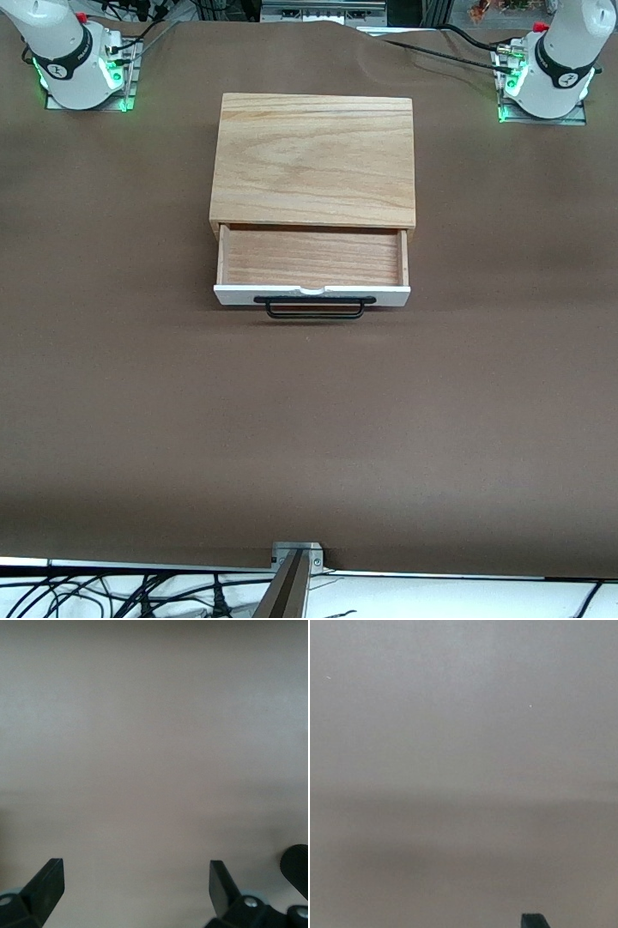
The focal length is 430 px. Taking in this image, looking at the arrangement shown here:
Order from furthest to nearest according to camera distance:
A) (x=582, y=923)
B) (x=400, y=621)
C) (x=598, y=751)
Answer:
(x=582, y=923) → (x=598, y=751) → (x=400, y=621)

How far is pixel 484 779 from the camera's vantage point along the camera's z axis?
60.6cm

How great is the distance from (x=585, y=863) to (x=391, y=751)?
32.0cm

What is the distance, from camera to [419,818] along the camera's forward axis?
0.61 meters

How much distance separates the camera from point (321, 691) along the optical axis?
0.57 metres

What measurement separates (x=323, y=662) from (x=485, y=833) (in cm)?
32.7

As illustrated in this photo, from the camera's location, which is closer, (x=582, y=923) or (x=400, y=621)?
(x=400, y=621)

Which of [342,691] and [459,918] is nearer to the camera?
[342,691]

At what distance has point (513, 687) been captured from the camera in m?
0.59

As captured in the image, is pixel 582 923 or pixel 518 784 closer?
pixel 518 784

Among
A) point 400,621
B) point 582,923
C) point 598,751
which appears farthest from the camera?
point 582,923

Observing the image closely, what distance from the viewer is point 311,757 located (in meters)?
0.58

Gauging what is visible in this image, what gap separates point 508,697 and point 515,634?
0.270ft

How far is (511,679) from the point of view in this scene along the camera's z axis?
1.918 feet

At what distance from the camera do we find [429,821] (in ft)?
2.00

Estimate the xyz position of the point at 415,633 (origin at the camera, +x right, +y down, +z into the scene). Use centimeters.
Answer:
(-6.5, -18.8, 56.6)

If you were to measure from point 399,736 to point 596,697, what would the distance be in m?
0.27

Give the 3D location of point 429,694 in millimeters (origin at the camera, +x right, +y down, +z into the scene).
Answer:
(-48, -108, 581)

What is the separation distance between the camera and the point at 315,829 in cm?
60.2

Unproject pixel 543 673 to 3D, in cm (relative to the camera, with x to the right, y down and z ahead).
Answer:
(10.5, -13.5, 58.6)

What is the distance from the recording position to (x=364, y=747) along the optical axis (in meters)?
0.59

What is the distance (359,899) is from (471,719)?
0.31 meters

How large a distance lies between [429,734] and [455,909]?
25.9 cm
